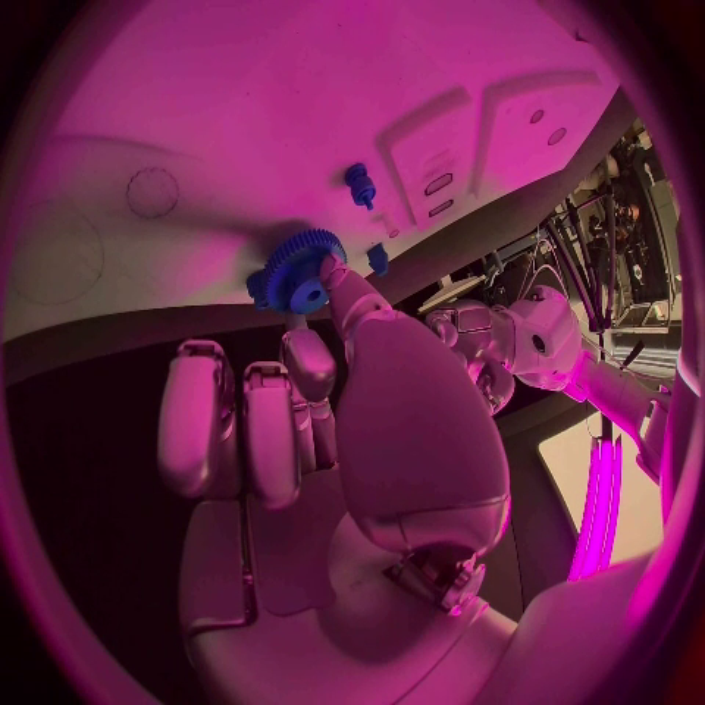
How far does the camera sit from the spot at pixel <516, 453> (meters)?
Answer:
roughly 1.737 meters
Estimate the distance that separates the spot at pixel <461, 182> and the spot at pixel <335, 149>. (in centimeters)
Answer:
roughly 11.0 centimeters
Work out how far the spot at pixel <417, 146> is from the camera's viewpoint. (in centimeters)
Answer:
roughly 7.9 centimeters
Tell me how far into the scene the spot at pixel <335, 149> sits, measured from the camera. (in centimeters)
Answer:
roughly 7.5 centimeters
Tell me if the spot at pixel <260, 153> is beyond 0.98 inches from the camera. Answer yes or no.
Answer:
yes
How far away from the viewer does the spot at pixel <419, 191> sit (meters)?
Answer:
roughly 0.118 meters
